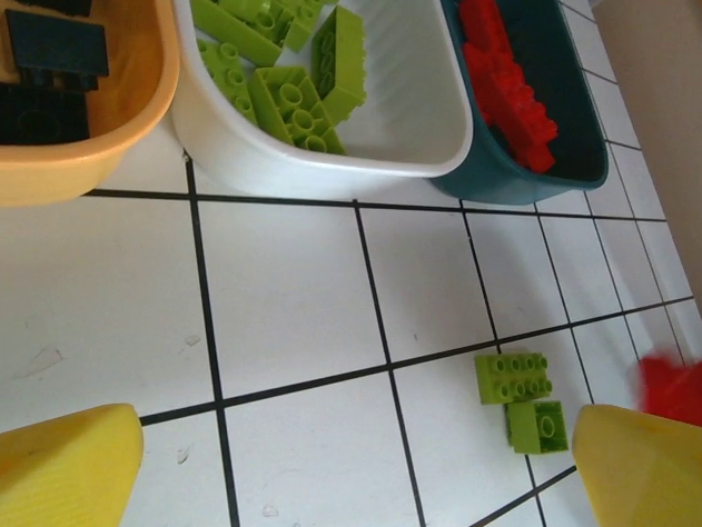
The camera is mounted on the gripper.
Could you tell me how far apart the surface at <85, 167> and the table at <285, 307> really are? Reply in plain English.
The distance separating the surface at <85, 167> and the table at <285, 307> is roughly 0.113 metres.

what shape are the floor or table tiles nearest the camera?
They look like four-sided tiles, roughly square.

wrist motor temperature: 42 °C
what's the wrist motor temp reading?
42 °C

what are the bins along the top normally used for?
They're normally used for holding and sorting small items.

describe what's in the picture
A white tiled surface with orange, white and dark teal bins of toy bricks, two loose green bricks, a blurry red object at the right and yellow gripper fingertips at the bottom.

